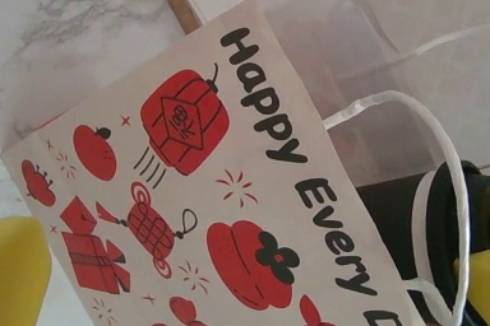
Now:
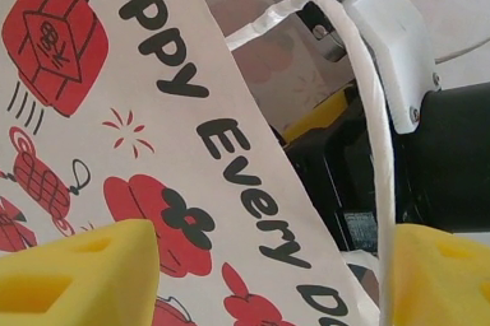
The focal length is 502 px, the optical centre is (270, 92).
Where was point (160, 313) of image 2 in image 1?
out of view
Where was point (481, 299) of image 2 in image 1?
on the gripper
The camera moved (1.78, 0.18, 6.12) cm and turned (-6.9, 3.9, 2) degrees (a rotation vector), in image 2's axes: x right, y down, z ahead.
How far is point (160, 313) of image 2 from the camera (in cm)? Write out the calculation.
In image 1: out of view, so can't triangulate
Estimated depth ≈ 24.9 cm
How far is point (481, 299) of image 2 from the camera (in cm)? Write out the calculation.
In image 1: it moves with the camera, so can't triangulate
Estimated depth ≈ 6.5 cm
